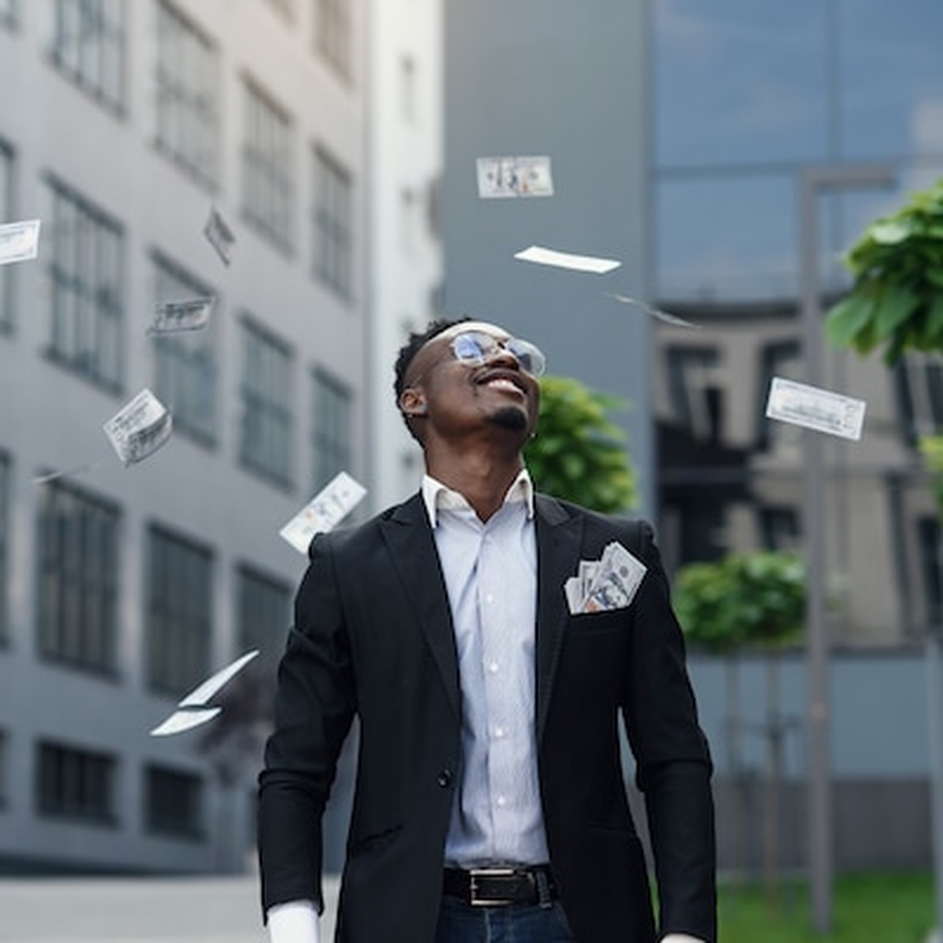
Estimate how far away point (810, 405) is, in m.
6.281
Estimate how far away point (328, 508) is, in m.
6.398
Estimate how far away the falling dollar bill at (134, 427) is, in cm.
638.3
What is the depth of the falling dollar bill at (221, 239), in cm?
699.6
